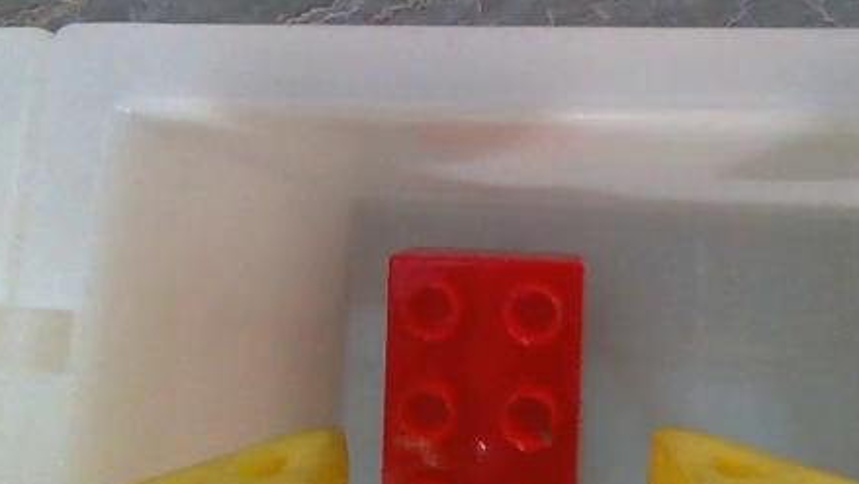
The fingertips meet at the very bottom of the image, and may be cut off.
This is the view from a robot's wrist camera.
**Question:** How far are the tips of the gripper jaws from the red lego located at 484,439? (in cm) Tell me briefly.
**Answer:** Approximately 1.4 centimetres.

